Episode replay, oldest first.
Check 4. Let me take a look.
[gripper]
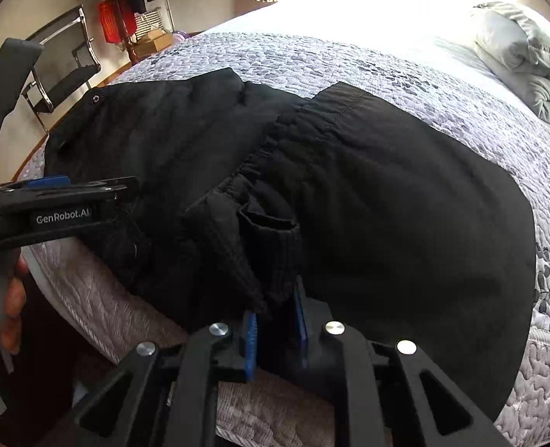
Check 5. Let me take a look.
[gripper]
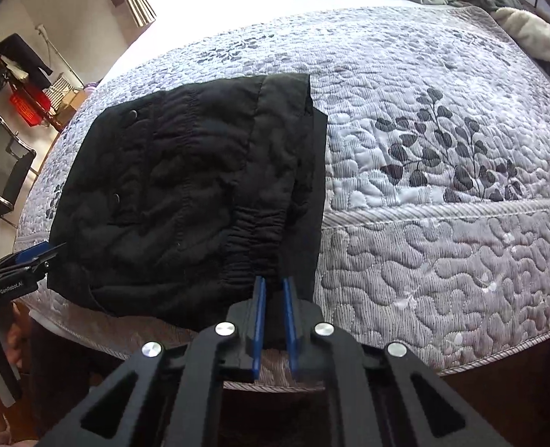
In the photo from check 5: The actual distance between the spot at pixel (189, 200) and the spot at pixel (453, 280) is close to 8.5 in.
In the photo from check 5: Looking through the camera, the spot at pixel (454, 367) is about 5.0 in away.
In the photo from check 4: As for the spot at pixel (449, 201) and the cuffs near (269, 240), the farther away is the spot at pixel (449, 201).
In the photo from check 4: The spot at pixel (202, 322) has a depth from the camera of 5.0 in.
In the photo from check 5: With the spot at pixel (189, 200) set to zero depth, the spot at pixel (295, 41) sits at 8.0 in.
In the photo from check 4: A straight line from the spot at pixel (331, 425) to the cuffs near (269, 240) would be 5.2 in long.
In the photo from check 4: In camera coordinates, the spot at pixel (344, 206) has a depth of 5.2 in.
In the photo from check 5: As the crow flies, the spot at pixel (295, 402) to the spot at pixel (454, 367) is 5.5 in.
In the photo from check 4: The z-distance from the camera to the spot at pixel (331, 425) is 4.3 in.
